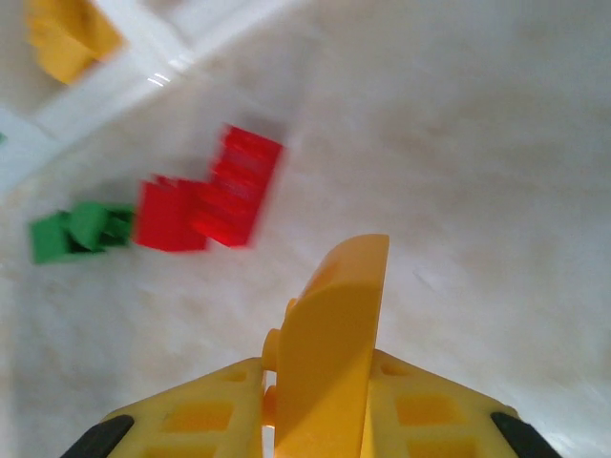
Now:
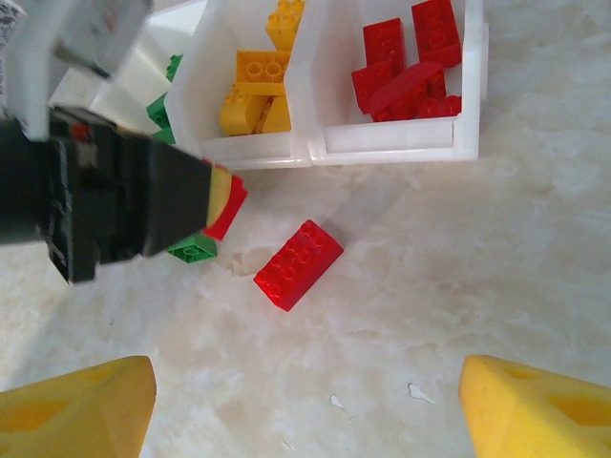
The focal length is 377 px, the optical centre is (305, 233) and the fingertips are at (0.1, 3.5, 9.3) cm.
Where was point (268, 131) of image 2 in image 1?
[102, 54]
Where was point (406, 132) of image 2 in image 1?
out of view
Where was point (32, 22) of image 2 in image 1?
out of view
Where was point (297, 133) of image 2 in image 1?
[135, 39]
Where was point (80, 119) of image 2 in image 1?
out of view
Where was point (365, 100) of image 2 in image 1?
out of view
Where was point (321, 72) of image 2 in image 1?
out of view
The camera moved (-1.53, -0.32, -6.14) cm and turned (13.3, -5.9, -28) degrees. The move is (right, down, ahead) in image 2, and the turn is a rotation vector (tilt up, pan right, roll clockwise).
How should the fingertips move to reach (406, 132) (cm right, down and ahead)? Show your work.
In image 1: out of view, so can't triangulate
Depth ≈ 25.6 cm
Right of the camera = (x - centre x) · depth / focal length = (406 - 305) · 25.6 / 377 = 6.9 cm
Down from the camera = (y - centre y) · depth / focal length = (132 - 233) · 25.6 / 377 = -6.9 cm
From the fingertips = (right, down, depth) - fingertips = (6.9, -6.9, 25.6) - (0.1, 3.5, 9.3) = (6.8, -10.4, 16.3) cm
Would the fingertips close on that exact spot? no
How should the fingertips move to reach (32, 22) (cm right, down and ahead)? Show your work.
In image 1: out of view, so can't triangulate
Depth ≈ 14.2 cm
Right of the camera = (x - centre x) · depth / focal length = (32 - 305) · 14.2 / 377 = -10.3 cm
Down from the camera = (y - centre y) · depth / focal length = (22 - 233) · 14.2 / 377 = -7.9 cm
From the fingertips = (right, down, depth) - fingertips = (-10.3, -7.9, 14.2) - (0.1, 3.5, 9.3) = (-10.4, -11.4, 4.9) cm
Would the fingertips close on that exact spot? no
